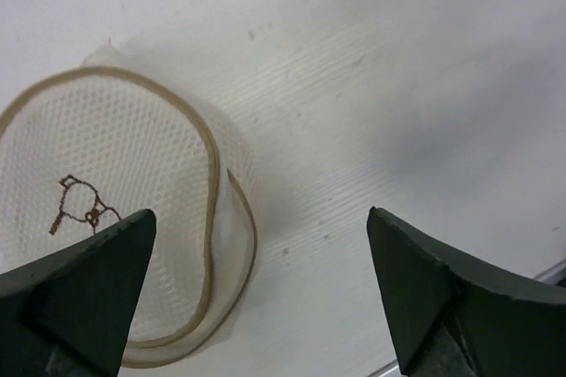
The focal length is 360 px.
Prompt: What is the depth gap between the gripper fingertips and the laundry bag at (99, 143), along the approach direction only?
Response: 5.8 cm

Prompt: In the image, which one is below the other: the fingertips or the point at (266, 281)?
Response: the point at (266, 281)

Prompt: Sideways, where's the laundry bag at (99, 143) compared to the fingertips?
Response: left by 9.5 cm

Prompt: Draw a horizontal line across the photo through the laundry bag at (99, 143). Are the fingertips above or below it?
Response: below

